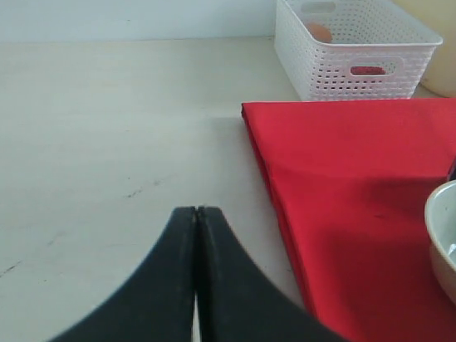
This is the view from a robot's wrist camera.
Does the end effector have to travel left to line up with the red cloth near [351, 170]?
No
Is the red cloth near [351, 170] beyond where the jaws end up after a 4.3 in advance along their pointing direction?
Yes
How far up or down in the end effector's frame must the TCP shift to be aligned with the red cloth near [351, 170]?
Down: 4.1 in
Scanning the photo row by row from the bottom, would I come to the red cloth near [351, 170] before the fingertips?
No
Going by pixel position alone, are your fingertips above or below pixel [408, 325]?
Above
